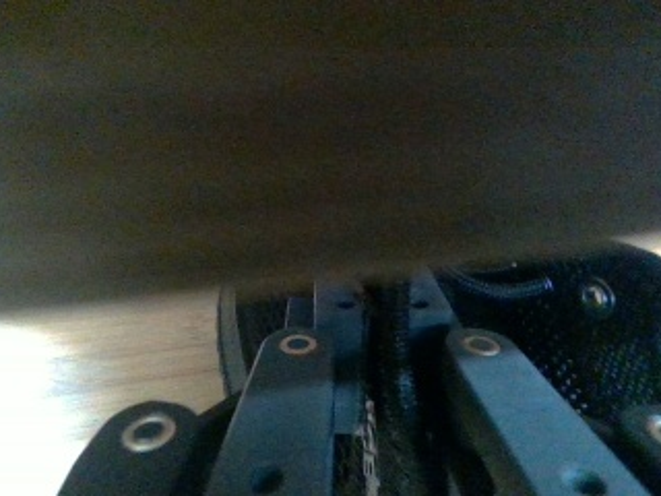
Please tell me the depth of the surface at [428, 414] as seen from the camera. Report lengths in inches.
About 2.9 inches.

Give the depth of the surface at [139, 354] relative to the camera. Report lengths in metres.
About 0.207 metres.

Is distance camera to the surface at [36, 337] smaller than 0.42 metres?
Yes.

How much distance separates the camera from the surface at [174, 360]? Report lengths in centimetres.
About 20.6 centimetres.

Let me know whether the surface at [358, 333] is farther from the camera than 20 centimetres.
No.

